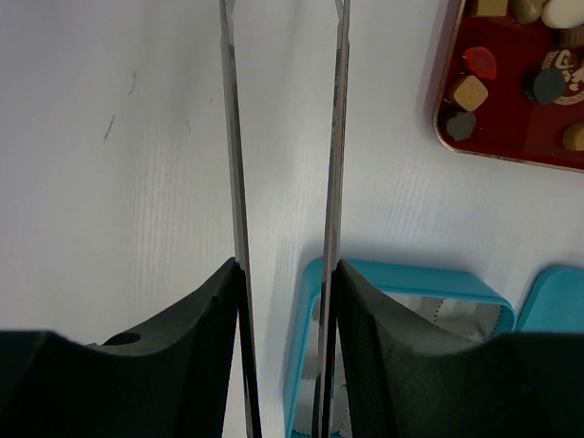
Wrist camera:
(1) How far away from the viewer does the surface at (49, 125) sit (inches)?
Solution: Approximately 12.1 inches.
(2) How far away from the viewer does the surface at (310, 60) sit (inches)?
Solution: Approximately 11.9 inches.
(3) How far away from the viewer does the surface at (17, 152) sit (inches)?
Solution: Approximately 12.2 inches.
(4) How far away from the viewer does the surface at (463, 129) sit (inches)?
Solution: Approximately 12.1 inches.
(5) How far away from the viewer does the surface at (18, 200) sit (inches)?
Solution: Approximately 12.7 inches.
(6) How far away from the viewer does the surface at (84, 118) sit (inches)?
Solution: Approximately 12.1 inches.
